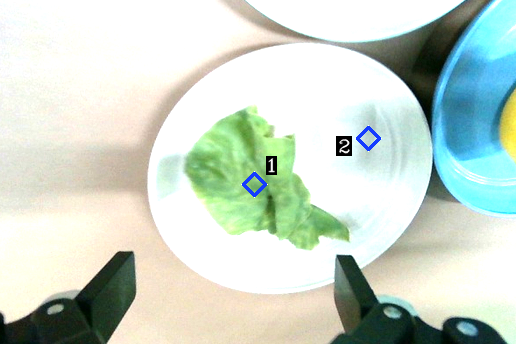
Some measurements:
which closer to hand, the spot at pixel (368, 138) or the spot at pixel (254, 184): the spot at pixel (254, 184)
